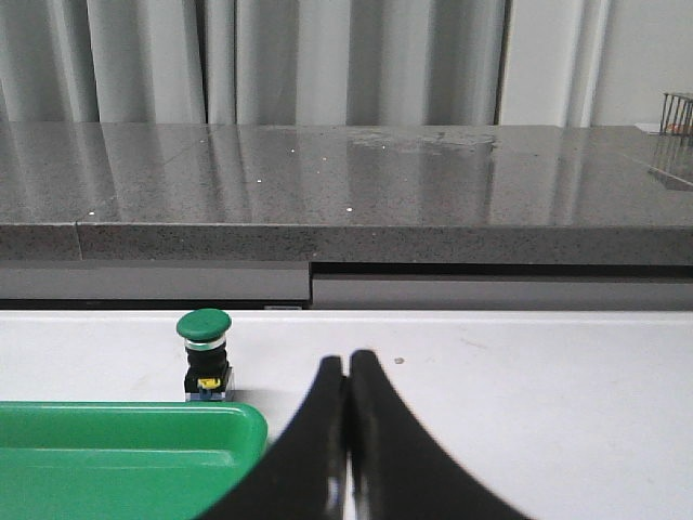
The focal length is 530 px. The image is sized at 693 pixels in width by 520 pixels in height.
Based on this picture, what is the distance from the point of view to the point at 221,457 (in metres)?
0.37

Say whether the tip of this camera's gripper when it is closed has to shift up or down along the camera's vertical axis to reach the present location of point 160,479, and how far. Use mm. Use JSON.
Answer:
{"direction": "down", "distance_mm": 120}

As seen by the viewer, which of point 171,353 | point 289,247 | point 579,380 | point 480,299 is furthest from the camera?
point 480,299

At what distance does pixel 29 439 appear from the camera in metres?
0.38

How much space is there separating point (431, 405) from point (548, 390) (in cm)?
10.1

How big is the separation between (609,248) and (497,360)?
0.534ft

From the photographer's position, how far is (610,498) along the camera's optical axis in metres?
0.34

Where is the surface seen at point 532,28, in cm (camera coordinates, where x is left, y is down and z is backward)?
(-36.3, -41.9, -103.1)

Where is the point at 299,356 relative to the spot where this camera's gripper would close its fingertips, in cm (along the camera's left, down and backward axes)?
(4.2, 6.7, -36.6)

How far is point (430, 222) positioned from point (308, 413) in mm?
455

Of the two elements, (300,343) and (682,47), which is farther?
(682,47)

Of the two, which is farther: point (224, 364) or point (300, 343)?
point (300, 343)

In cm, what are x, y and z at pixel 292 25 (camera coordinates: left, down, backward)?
(9.9, -44.1, -106.6)

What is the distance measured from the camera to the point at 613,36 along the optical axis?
1.02 meters

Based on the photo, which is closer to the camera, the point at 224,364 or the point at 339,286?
the point at 224,364

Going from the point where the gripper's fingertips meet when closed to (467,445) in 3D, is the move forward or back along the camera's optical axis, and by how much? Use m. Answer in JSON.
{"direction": "forward", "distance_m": 0.264}

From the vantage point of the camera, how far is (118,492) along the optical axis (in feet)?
1.12

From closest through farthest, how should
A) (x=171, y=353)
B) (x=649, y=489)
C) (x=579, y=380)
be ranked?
(x=649, y=489)
(x=579, y=380)
(x=171, y=353)

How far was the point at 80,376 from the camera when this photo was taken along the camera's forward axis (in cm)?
45.5

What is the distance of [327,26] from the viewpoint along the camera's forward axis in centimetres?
103.9

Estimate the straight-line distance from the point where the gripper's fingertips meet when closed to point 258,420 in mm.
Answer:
272

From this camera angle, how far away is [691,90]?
1.06 meters

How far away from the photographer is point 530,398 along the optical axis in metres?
0.43

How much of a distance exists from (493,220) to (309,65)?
68.3 centimetres

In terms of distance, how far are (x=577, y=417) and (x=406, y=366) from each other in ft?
0.45

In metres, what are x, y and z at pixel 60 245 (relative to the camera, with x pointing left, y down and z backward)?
(0.277, -0.002, -0.526)

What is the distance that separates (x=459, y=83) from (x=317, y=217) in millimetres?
682
